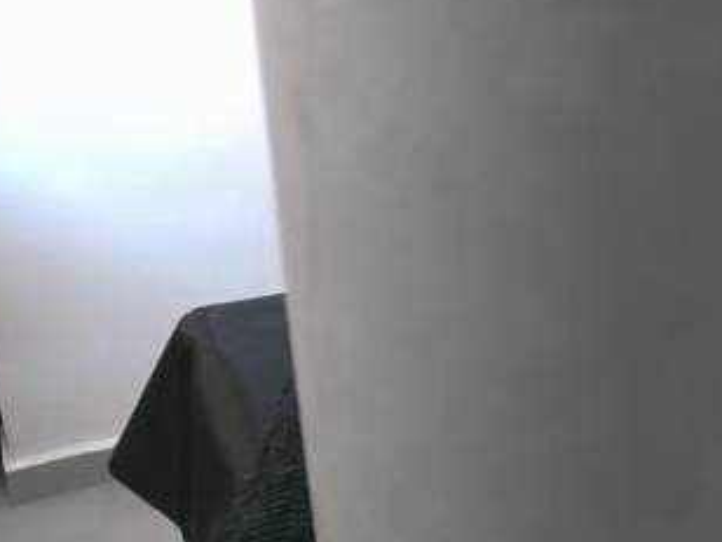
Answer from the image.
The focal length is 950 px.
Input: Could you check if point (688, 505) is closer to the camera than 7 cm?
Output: yes
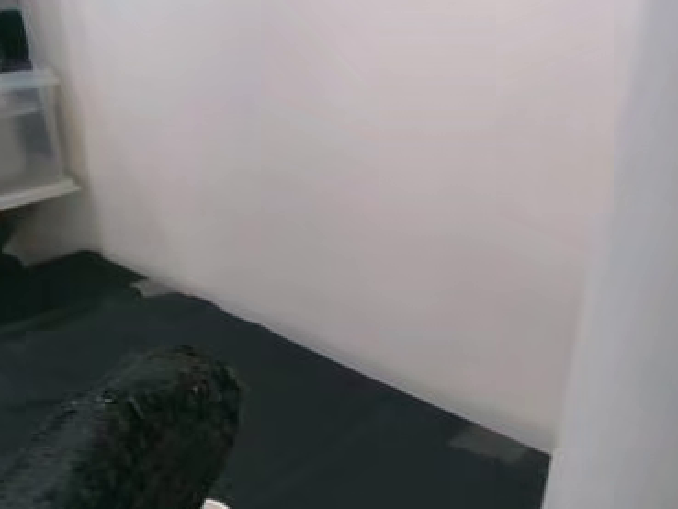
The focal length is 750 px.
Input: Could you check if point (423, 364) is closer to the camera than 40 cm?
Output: no
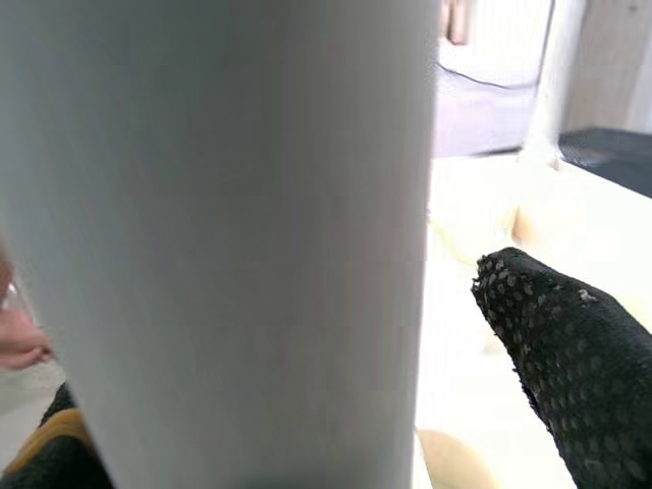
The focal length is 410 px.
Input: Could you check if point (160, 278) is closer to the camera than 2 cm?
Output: no
